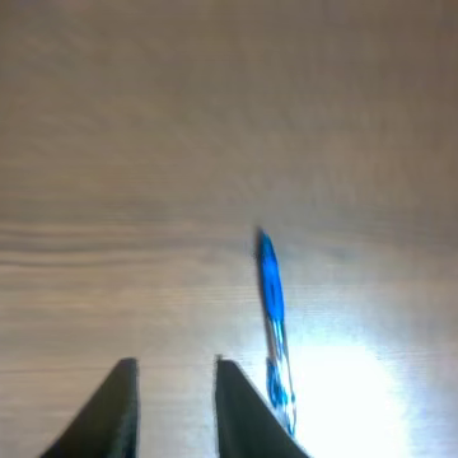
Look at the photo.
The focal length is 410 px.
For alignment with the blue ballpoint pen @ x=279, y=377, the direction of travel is right.
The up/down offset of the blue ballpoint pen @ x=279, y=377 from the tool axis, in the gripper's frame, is 14.2 cm down.
